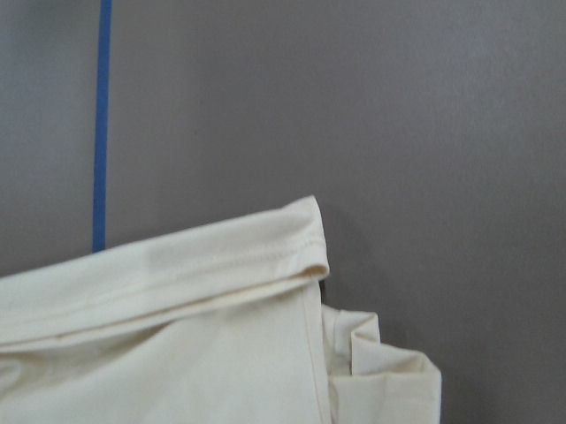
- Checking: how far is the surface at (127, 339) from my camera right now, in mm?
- It's about 255 mm away.
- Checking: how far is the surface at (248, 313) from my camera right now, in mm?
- It's about 238 mm away.
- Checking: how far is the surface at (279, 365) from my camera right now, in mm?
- It's about 228 mm away.
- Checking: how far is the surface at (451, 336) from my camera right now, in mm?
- It's about 210 mm away.
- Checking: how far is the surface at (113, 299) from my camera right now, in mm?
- It's about 259 mm away.
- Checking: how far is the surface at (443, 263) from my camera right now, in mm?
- It's about 218 mm away.
